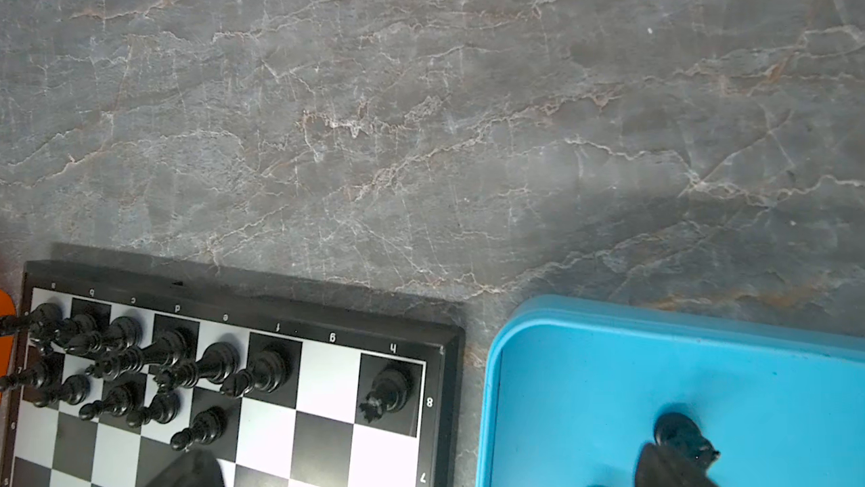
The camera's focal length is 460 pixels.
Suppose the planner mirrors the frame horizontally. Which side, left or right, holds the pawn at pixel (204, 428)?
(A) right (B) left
A
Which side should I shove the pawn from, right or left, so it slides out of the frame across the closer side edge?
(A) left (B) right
B
